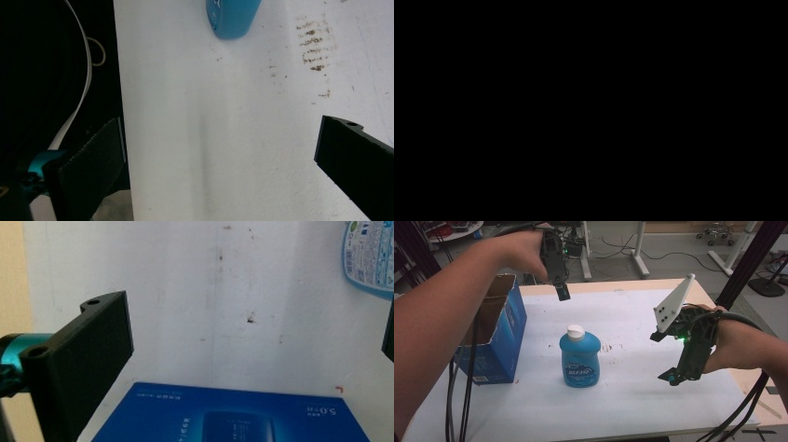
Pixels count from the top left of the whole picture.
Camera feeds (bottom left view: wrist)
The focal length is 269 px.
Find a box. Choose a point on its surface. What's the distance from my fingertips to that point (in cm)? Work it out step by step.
Where the fingertips would meet: at (256, 312), depth ≈ 11.4 cm
Box: at (237, 419), depth ≈ 26.1 cm
Ahead = object depth - fingertip depth = 26.1 - 11.4 = 14.7 cm
Right of the fingertips ≈ -0.6 cm
Down from the fingertips ≈ 11.4 cm
Straight-line distance = √(ahead² + right² + down²) = √(14.7² + (-0.6)² + 11.4²) = 18.6 cm
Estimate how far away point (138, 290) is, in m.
0.293
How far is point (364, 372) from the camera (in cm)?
31.1
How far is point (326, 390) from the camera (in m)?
0.316
